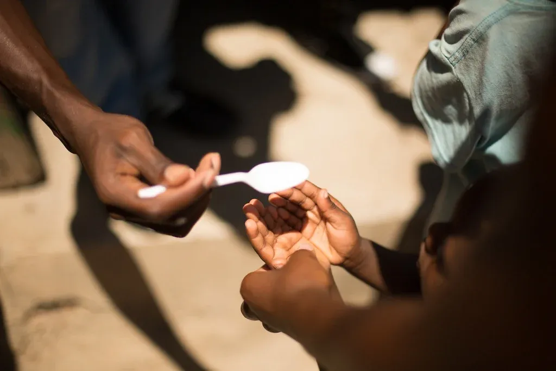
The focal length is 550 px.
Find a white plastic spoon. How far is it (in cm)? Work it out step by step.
Location: (252, 178)
Edges: (137, 194), (307, 171)
Apparent span = √((307 - 137)² + (194 - 171)²) = 172 px
True span ≈ 14.5 cm
Distance = focal length × true span / apparent span = 550 × 14.5 / 172 = 46.4 cm
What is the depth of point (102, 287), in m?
0.684
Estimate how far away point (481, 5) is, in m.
0.408
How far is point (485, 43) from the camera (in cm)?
40.7
